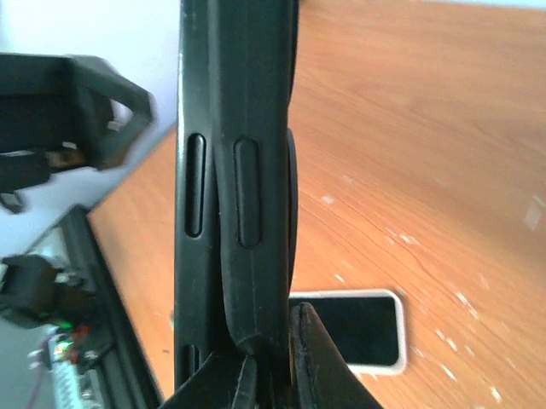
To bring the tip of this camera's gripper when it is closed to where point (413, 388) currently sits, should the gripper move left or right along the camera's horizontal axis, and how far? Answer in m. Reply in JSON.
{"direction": "right", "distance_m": 0.124}

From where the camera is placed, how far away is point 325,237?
415 millimetres

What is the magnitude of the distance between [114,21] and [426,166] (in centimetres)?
62.3

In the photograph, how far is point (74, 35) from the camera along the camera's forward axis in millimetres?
611

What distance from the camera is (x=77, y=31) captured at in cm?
61.1

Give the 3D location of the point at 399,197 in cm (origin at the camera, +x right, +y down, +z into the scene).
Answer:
(15.1, -0.7, 39.6)

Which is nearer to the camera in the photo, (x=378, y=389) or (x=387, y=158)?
(x=378, y=389)

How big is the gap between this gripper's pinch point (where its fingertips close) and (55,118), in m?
0.184

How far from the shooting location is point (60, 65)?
0.613 feet

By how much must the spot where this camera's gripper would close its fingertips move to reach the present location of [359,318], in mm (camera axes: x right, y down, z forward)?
(86, 84, 241)

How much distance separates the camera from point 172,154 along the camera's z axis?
67.3 centimetres

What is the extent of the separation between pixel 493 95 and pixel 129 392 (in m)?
0.597

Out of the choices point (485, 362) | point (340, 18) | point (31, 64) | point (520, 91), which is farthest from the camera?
point (340, 18)

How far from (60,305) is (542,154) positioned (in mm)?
638

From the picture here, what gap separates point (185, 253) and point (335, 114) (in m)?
0.487

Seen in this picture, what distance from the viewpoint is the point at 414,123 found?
1.441ft

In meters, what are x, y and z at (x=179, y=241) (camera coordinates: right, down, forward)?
(-0.019, 0.008, 0.067)

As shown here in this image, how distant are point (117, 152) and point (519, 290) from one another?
34.5 cm

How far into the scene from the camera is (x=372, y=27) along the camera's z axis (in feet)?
1.918

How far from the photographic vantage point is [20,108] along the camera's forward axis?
179 millimetres

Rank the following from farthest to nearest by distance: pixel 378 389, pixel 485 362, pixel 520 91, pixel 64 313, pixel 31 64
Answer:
pixel 64 313 → pixel 520 91 → pixel 378 389 → pixel 485 362 → pixel 31 64

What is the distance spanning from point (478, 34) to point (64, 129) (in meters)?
0.531

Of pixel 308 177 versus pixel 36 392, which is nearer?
pixel 308 177

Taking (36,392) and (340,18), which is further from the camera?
(340,18)

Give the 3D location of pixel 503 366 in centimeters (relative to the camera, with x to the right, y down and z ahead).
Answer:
(19.2, 13.6, 27.4)

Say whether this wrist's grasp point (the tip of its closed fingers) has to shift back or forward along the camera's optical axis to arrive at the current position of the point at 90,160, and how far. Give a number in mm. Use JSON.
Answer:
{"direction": "forward", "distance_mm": 117}

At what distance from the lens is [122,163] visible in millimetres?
198
